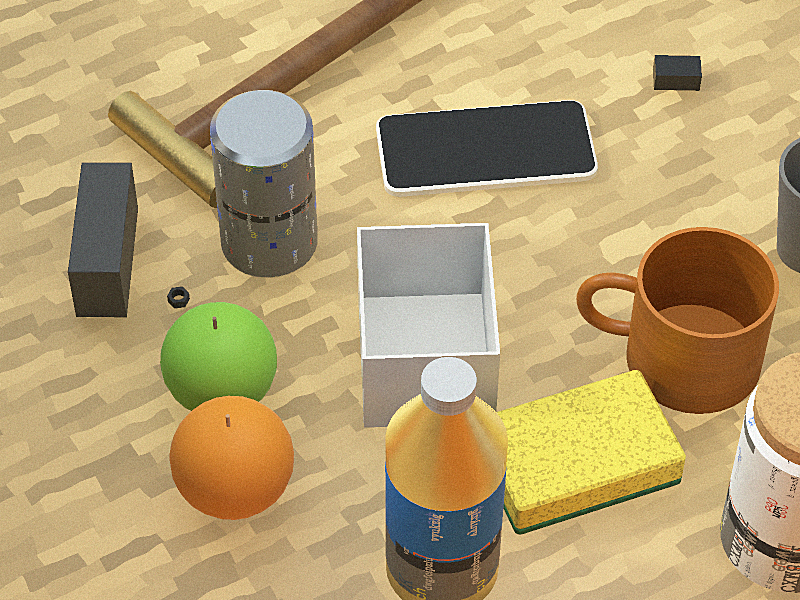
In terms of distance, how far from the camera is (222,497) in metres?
1.312

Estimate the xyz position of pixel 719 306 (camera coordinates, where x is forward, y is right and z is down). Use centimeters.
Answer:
(144.9, 21.2, 0.4)

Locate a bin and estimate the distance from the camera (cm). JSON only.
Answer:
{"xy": [424, 310], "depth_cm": 145.3}

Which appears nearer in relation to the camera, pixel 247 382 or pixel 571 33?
pixel 247 382

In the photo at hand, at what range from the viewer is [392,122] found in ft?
5.083

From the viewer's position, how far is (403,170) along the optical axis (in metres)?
1.522

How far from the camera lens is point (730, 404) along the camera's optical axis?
1406 mm

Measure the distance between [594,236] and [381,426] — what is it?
21.5cm

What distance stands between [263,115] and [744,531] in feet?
1.319

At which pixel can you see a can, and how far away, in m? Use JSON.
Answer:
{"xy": [265, 182], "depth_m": 1.391}

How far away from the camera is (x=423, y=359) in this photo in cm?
134.3

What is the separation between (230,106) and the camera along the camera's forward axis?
1.404 metres

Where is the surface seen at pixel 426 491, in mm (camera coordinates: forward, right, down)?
(1211, 15, 106)

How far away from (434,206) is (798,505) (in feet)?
1.256

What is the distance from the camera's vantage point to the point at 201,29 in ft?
5.304

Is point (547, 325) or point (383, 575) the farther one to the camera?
point (547, 325)

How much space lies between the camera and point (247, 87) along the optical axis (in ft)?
5.073

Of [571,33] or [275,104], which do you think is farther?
[571,33]

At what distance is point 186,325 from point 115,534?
0.450 feet
